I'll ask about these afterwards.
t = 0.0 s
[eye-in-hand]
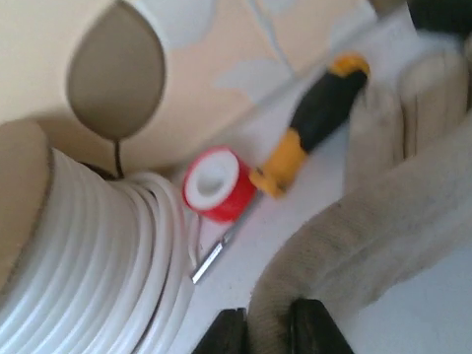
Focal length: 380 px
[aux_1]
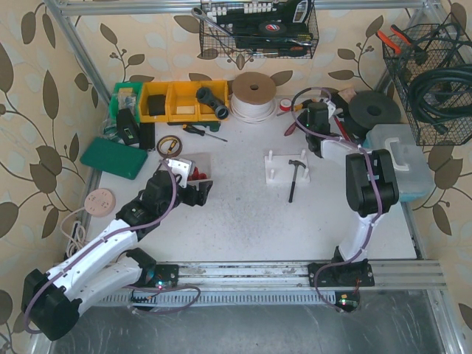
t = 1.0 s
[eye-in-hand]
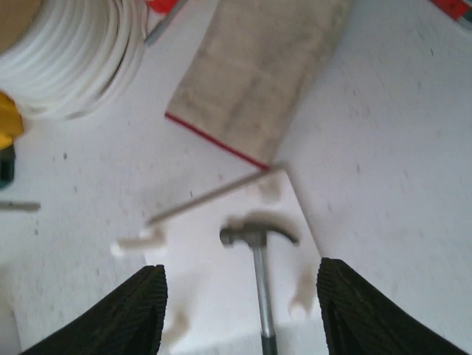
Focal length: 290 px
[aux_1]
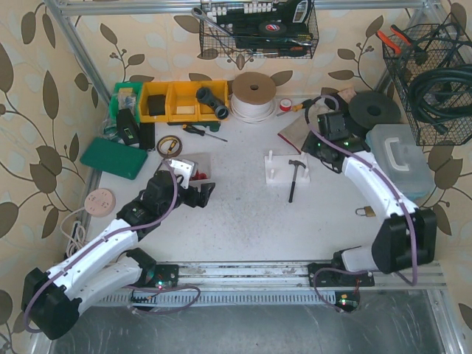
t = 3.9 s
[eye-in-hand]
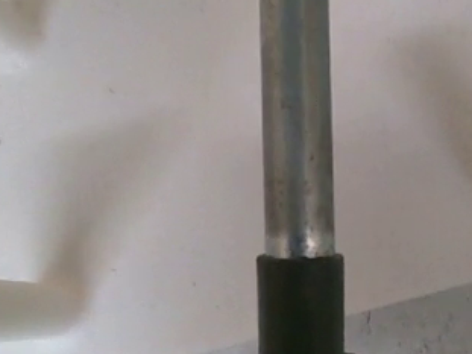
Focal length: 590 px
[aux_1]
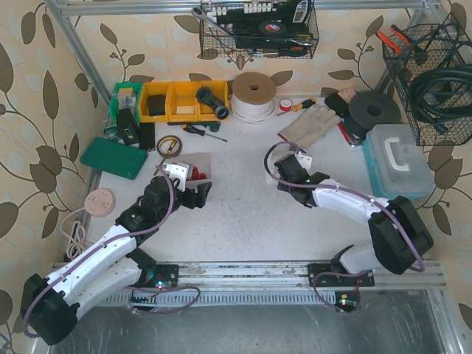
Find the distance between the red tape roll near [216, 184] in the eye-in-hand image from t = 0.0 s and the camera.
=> 26.7 cm
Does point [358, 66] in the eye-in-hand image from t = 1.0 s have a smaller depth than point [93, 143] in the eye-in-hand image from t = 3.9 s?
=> nope
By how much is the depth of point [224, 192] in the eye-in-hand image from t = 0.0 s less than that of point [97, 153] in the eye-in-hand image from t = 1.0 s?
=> 8.3 cm
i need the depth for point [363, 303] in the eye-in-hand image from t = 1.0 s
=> 6.2 cm
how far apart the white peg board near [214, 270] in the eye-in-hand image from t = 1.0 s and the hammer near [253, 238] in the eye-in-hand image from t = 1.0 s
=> 5.4 cm
